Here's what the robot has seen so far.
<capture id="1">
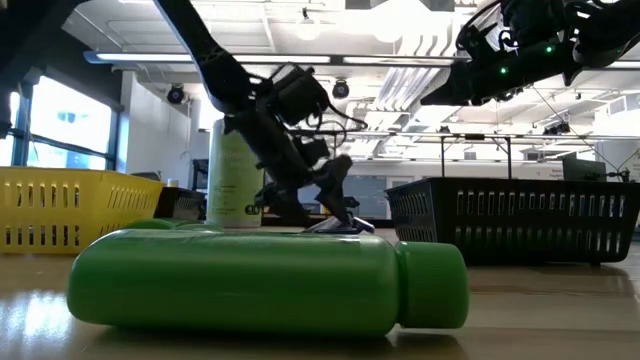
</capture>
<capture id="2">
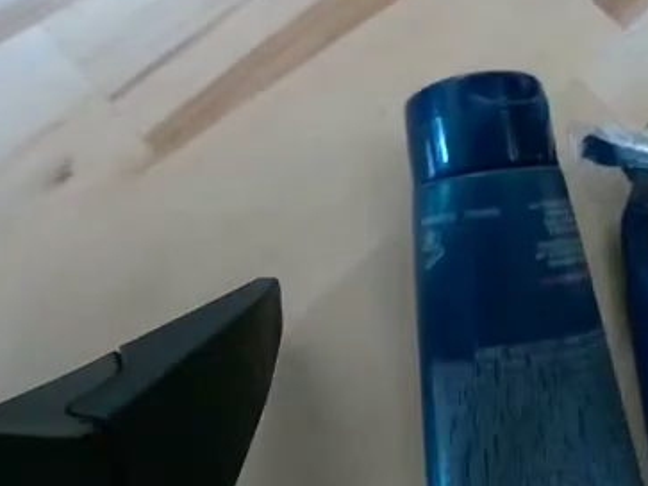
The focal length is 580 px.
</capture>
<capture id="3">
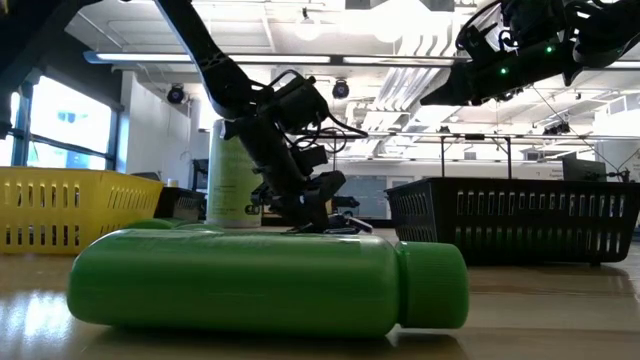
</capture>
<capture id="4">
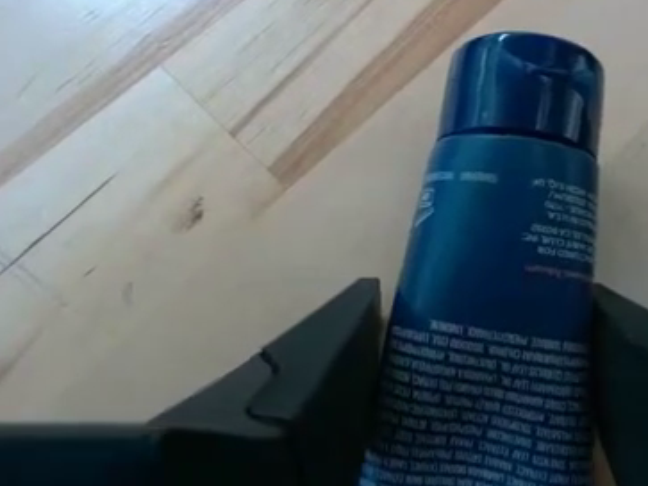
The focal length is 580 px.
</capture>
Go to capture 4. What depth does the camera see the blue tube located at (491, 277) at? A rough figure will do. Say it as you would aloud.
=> Eight centimetres.
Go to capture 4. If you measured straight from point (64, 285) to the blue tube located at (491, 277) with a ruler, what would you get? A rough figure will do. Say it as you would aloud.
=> Eight centimetres.
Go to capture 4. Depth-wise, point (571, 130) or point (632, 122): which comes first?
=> Point (571, 130).
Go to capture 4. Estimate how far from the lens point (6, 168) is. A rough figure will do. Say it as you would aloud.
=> Thirteen centimetres.
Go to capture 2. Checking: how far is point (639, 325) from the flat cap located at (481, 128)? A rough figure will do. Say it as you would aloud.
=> Five centimetres.
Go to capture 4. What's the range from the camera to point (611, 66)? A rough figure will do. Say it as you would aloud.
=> Twelve centimetres.
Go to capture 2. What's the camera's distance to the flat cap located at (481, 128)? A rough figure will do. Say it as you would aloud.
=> Ten centimetres.
